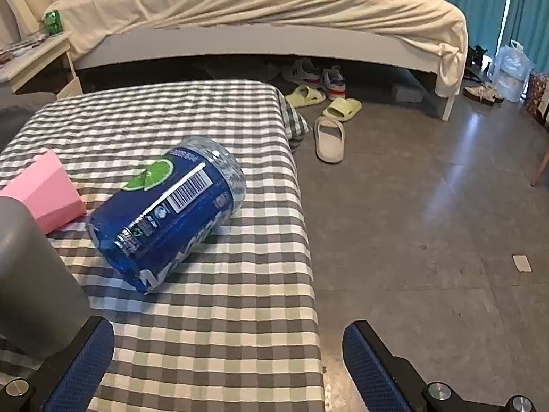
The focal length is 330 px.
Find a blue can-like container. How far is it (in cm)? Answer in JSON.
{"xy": [172, 215], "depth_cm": 20.8}
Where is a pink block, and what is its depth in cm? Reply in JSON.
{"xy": [47, 194], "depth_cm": 24.6}
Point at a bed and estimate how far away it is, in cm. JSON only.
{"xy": [257, 8], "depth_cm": 111.0}
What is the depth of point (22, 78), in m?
0.894
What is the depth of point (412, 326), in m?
0.718
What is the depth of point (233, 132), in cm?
36.9
